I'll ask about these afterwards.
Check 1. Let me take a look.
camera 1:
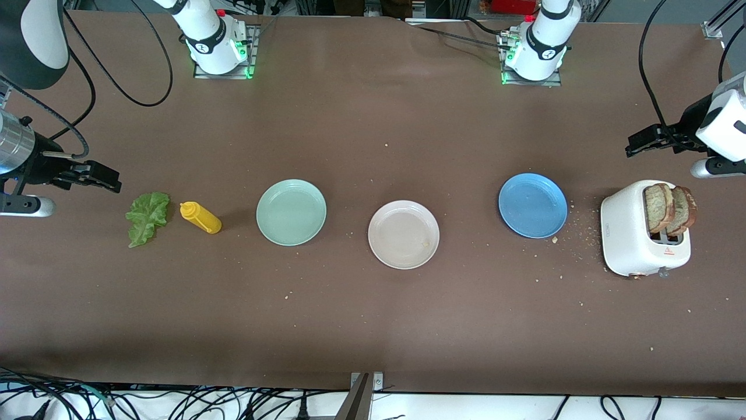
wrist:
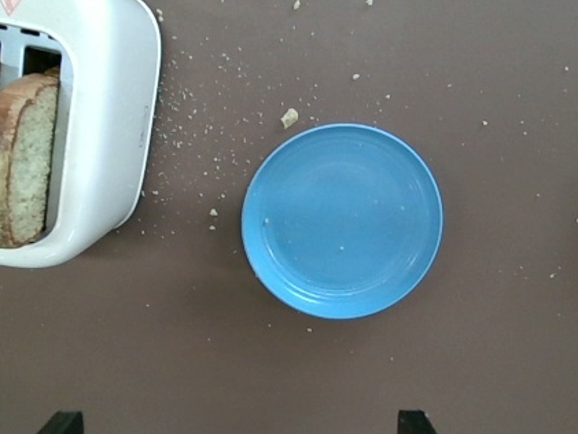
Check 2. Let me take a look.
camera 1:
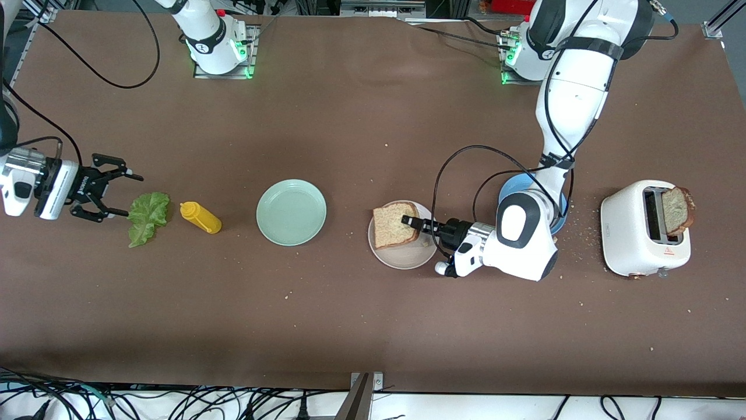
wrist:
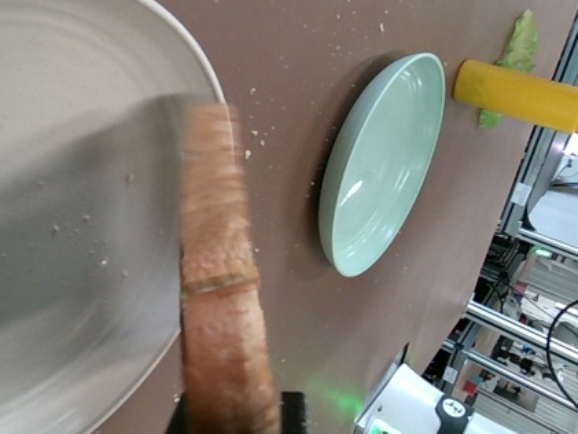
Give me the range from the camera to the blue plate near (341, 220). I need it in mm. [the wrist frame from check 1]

542

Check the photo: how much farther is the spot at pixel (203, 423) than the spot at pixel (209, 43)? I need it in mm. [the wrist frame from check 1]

92

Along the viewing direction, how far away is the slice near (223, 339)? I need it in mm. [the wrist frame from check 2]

125

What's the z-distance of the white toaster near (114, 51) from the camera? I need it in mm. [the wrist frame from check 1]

371

